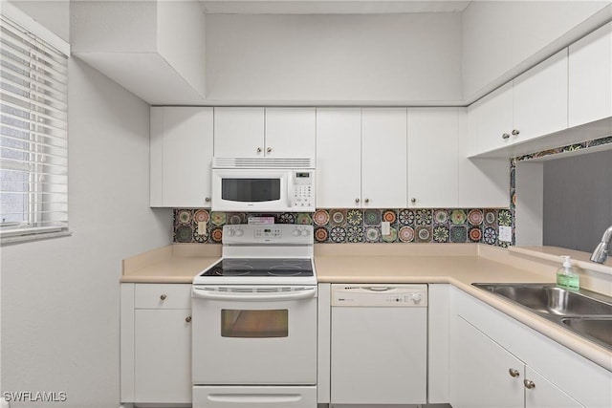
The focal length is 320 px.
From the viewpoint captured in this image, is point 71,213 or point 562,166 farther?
point 562,166

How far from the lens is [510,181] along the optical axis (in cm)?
224

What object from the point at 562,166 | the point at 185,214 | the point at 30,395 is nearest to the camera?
the point at 30,395

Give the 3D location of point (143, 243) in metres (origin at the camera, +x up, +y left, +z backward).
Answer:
(-0.26, 1.06, -2.09)

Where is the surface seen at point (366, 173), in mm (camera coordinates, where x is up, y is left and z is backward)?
(212, -420, -2207)

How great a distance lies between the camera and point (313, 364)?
70.7 inches

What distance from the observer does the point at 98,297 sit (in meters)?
1.65

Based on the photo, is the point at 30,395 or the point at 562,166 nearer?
the point at 30,395

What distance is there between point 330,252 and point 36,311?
1.74 meters

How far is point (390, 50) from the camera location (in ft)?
6.95

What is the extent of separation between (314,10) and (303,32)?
15cm

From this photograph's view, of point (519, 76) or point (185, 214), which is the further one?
point (185, 214)

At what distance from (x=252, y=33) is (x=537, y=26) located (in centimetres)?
158

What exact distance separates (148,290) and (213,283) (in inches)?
15.9

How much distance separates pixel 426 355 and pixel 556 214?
1298mm

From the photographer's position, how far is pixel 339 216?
2.49 meters

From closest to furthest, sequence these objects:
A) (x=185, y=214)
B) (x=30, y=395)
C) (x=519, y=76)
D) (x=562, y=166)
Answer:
(x=30, y=395) < (x=519, y=76) < (x=562, y=166) < (x=185, y=214)

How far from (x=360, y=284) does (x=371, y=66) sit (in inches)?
55.3

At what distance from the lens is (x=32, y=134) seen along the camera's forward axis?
1298 mm

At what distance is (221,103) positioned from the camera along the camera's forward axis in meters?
2.16

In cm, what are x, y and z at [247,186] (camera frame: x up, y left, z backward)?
(12, 39, -214)

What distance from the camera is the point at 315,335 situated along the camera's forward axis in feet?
5.89

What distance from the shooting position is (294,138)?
2.19 metres
